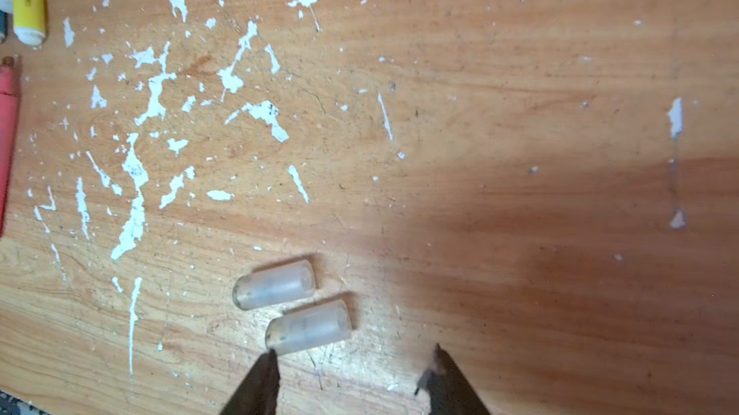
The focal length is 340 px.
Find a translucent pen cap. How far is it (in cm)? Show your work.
Location: (316, 326)
Opposite edges: (265, 341), (349, 317)
Size in the image = √((349 − 265)² + (341 − 317)²) = 87 px
True size ≈ 3.8 cm
Depth = focal length × true size ÷ size in the image = 340 × 3.8 ÷ 87 = 14.9 cm
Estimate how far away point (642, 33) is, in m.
0.123
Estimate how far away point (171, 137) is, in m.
0.194
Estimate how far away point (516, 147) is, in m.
0.135
